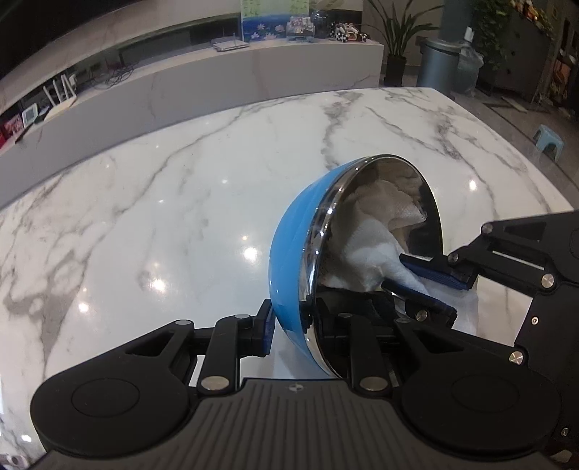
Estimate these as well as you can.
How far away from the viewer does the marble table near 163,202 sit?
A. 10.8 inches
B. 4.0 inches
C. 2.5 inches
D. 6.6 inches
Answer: A. 10.8 inches
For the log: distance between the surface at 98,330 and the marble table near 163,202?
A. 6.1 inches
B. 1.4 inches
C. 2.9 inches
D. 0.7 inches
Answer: A. 6.1 inches
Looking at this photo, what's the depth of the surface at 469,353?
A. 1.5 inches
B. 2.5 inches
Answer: B. 2.5 inches
